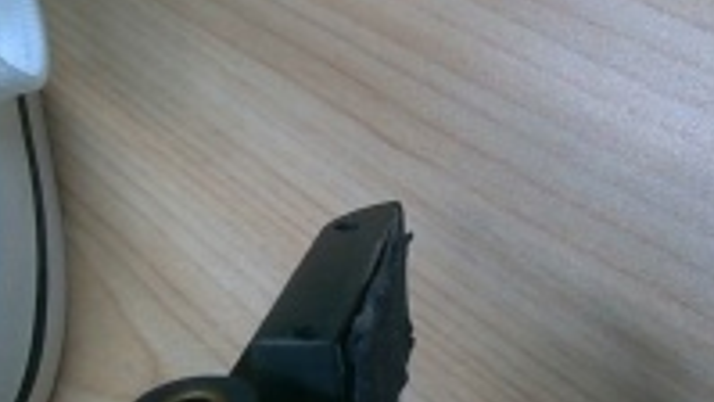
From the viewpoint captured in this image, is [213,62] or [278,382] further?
[213,62]

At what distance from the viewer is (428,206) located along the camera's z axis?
5.29 inches

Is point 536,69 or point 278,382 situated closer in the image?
point 278,382

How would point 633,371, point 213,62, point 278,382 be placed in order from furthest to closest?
point 213,62 > point 633,371 > point 278,382

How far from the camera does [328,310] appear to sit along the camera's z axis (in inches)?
2.91

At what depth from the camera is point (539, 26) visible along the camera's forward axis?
0.14 metres

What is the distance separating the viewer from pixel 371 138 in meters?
0.14

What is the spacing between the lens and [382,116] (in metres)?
0.14

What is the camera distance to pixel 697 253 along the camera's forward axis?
0.405 ft

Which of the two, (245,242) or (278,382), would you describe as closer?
(278,382)

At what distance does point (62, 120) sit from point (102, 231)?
0.073 ft

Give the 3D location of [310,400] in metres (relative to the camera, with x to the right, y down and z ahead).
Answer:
(-0.004, 0.017, 0.070)

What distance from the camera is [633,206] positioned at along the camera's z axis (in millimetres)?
127

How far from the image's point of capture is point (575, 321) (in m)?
0.12

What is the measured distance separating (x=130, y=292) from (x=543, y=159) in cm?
7.3

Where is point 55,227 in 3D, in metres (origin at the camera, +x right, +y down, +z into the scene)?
(-0.048, 0.004, 0.139)

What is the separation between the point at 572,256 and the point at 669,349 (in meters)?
0.02

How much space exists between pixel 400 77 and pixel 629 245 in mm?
50

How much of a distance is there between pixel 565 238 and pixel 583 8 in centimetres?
4.3

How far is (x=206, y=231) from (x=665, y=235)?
78mm

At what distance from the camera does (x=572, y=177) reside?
13.1 centimetres

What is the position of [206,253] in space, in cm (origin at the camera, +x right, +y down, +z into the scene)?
(-2.5, 0.9, 14.0)

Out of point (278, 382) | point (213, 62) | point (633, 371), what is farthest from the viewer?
point (213, 62)
